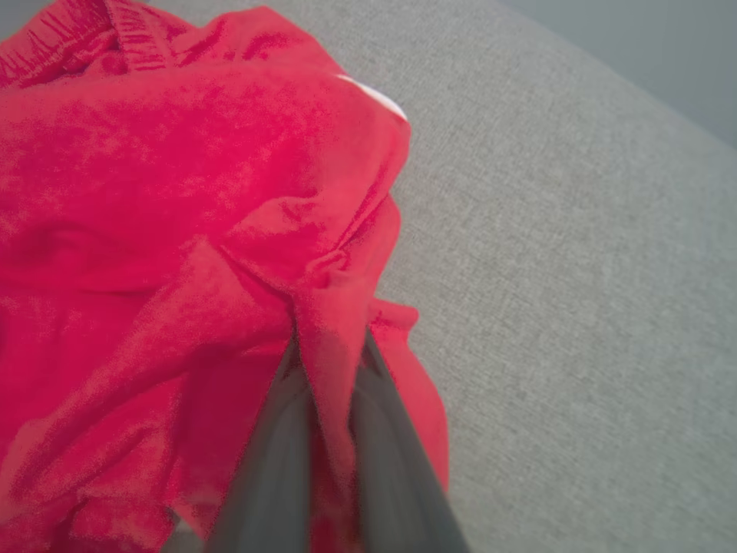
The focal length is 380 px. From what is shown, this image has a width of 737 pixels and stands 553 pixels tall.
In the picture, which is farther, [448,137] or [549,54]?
[549,54]

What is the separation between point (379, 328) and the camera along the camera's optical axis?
0.396 feet

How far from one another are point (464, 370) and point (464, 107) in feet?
0.368

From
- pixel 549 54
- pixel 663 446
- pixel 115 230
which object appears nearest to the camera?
pixel 115 230

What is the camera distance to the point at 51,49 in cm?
11.9

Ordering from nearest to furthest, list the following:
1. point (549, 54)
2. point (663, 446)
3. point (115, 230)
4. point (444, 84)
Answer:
point (115, 230) → point (663, 446) → point (444, 84) → point (549, 54)

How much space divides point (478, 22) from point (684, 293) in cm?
15.6

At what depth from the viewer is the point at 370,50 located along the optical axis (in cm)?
16.9

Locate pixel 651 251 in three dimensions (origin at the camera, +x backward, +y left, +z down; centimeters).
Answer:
(-16.1, -11.6, -1.0)

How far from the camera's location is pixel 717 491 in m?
0.131

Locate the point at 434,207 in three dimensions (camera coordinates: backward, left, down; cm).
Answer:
(-14.5, -2.4, -2.6)

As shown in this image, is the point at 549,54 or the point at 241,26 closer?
the point at 241,26

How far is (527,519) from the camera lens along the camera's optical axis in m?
0.115

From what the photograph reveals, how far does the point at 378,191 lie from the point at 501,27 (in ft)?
0.468

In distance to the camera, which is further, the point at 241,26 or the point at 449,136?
the point at 449,136

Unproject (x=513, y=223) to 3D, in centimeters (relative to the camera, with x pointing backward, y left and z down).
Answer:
(-15.1, -5.6, -2.1)

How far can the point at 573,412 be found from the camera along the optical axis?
0.424 ft

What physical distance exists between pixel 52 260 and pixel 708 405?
0.233m

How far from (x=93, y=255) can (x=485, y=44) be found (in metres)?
0.192

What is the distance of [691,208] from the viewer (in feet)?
0.582

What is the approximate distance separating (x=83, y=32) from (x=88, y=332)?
104 mm

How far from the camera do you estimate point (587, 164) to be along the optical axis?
17.1 centimetres

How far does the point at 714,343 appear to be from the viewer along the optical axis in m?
0.152
